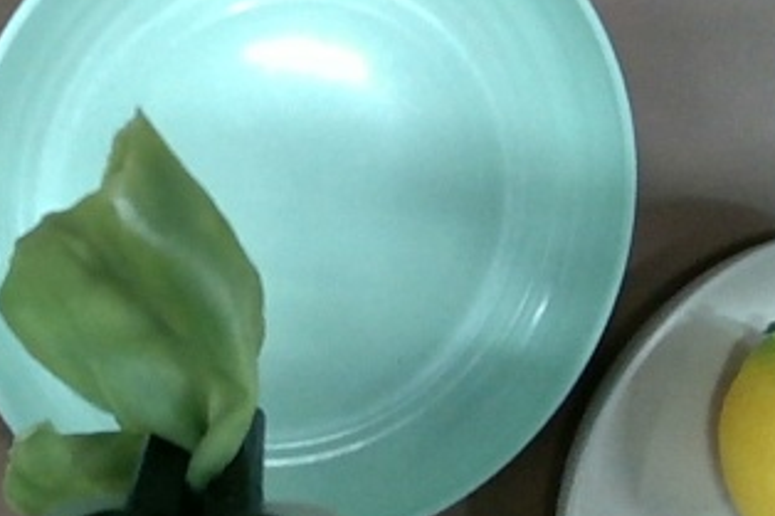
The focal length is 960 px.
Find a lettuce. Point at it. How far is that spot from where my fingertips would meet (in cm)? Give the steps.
Where the fingertips would meet: at (206, 491), depth ≈ 16.4 cm
Lettuce: at (144, 302), depth ≈ 12.9 cm
Forward = object depth − fingertip depth = 12.9 − 16.4 = -3.5 cm
Right of the fingertips ≈ -0.6 cm
Down from the fingertips ≈ -3.9 cm
Total distance = √(forward² + right² + down²) = √((-3.5)² + (-0.6)² + (-3.9)²) = 5.3 cm
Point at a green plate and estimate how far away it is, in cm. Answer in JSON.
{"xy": [460, 144], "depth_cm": 28.7}
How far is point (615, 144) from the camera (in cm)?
28.0
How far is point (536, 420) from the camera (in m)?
0.287
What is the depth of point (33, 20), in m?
0.230
